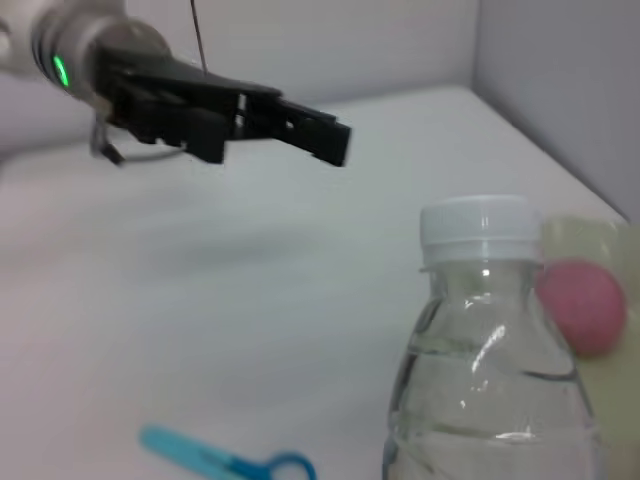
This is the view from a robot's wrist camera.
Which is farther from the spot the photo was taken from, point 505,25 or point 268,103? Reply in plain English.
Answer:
Between point 268,103 and point 505,25, the one that lies farther from the camera is point 505,25.
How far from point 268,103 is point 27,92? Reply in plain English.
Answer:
The estimated distance from point 268,103 to point 27,92 is 0.479 metres.
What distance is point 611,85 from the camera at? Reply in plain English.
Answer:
From where the picture was taken, point 611,85 is about 0.570 metres away.
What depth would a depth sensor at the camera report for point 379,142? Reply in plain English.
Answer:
Point 379,142 appears at a camera distance of 0.727 metres.
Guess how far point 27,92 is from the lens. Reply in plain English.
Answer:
Measured from the camera, point 27,92 is 0.712 metres away.
